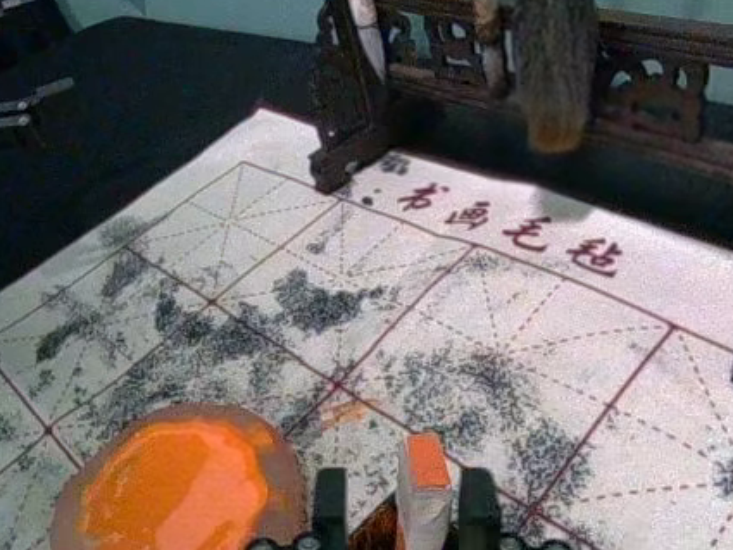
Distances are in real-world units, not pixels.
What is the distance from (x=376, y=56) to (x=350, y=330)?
0.484ft

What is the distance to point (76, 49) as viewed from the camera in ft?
2.45

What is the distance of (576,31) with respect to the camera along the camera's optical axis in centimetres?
24.3

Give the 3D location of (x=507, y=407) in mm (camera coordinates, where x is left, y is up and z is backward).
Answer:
(-54, -51, -261)

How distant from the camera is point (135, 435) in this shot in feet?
0.92

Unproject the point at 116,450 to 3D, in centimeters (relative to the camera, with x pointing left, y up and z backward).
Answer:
(10.3, -7.2, -27.8)

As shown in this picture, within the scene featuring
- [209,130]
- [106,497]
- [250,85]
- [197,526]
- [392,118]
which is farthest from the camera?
[250,85]

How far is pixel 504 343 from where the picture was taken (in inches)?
11.19

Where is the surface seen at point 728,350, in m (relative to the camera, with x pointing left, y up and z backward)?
(-0.137, -0.029, -0.253)

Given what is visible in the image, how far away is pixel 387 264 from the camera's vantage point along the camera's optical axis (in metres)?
0.34

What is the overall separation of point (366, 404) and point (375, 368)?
0.02 meters

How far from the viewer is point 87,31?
79.0cm

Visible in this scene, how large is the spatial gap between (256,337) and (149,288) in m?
0.09

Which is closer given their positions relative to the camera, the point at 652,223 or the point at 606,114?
the point at 606,114

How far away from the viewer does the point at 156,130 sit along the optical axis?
536 millimetres

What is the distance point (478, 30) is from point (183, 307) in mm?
202

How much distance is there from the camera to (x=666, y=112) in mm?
262

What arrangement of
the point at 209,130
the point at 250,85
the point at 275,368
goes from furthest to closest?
the point at 250,85 → the point at 209,130 → the point at 275,368

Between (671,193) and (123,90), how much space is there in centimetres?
48.8

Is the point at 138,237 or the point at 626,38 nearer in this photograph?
the point at 626,38

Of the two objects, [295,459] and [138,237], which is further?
[138,237]

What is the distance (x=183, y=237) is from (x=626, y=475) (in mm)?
285

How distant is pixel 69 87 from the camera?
1.086ft
